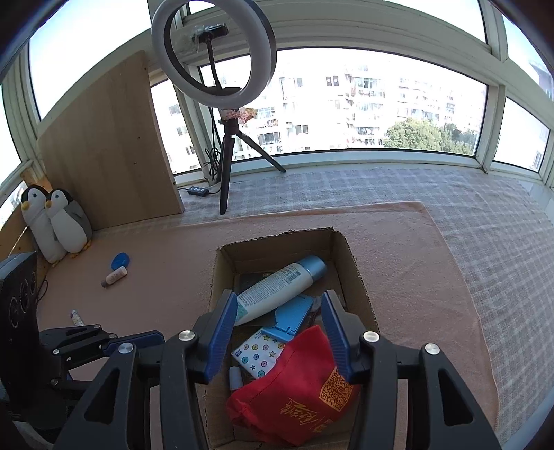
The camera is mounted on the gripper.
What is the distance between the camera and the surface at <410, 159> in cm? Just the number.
49.0

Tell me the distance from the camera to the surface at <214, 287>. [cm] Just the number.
24.6

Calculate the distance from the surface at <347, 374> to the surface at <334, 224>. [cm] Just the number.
32.7

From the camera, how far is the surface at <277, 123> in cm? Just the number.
49.1

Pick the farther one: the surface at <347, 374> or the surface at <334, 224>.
surface at <334, 224>

